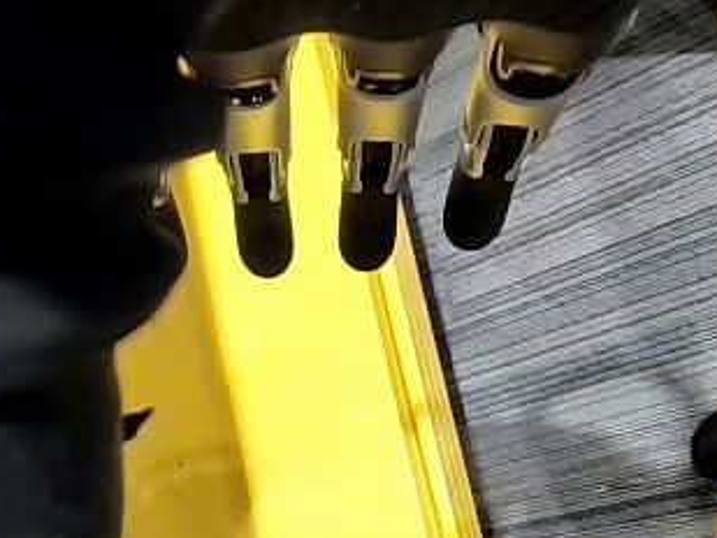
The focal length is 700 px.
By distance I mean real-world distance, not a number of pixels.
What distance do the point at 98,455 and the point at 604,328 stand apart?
0.560m

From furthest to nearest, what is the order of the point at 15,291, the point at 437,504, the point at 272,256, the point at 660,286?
the point at 660,286
the point at 437,504
the point at 272,256
the point at 15,291

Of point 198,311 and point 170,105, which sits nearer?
point 170,105

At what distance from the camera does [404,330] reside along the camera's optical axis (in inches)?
17.82

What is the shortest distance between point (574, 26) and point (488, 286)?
21.49 inches

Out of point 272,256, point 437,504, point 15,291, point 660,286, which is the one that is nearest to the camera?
point 15,291

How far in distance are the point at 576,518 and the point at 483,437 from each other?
9.9 cm

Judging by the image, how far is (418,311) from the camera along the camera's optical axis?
0.475 meters

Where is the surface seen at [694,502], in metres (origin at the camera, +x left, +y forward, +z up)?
(-0.253, 0.521, -0.176)

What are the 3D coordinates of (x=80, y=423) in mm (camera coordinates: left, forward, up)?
(24, 59, -13)

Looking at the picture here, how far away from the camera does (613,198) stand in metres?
0.591

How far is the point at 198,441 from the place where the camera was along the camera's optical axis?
1.495 ft

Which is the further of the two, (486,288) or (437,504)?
(486,288)

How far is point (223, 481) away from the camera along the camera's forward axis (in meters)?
0.457

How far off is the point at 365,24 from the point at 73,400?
1.97 inches

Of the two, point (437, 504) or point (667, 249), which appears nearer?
point (437, 504)

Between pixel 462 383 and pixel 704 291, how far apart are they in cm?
20.0

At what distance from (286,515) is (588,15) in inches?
16.46

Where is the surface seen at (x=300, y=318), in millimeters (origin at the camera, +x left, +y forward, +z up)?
(39, 471, -34)

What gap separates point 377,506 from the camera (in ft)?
1.397

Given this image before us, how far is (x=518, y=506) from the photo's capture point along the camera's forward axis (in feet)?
1.884

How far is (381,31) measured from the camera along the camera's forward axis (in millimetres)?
81

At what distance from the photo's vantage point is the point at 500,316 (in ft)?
2.012
